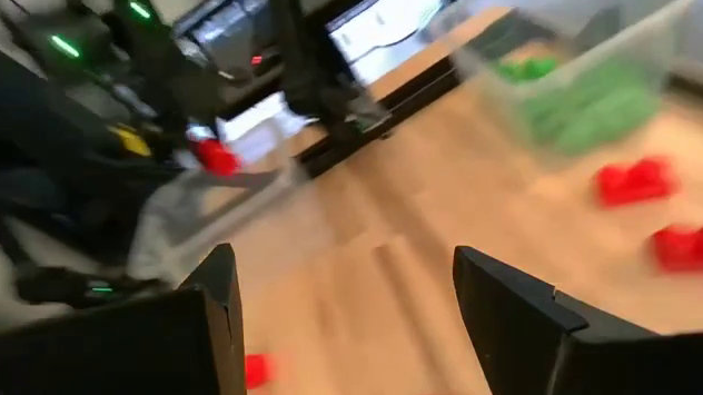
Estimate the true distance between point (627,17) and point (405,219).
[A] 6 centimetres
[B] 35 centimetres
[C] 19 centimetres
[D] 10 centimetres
[B]
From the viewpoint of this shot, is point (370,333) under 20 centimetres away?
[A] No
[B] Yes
[A]
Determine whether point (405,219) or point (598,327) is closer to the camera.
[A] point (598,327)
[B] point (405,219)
[A]
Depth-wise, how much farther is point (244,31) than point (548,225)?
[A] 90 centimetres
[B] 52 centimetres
[A]
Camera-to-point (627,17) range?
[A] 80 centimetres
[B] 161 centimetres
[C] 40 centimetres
[C]
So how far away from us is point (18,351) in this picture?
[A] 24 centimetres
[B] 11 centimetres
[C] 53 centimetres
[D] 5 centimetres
[D]
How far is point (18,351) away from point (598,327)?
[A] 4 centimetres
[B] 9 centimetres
[B]
